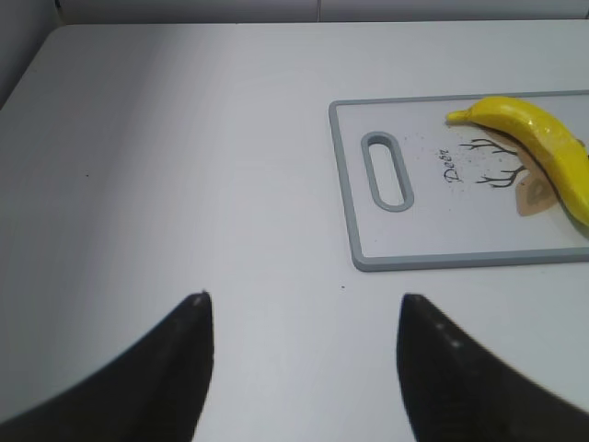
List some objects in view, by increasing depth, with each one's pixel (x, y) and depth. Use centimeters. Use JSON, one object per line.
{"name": "white cutting board", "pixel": [464, 212], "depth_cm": 41.8}
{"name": "yellow banana", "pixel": [563, 157], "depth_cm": 42.3}

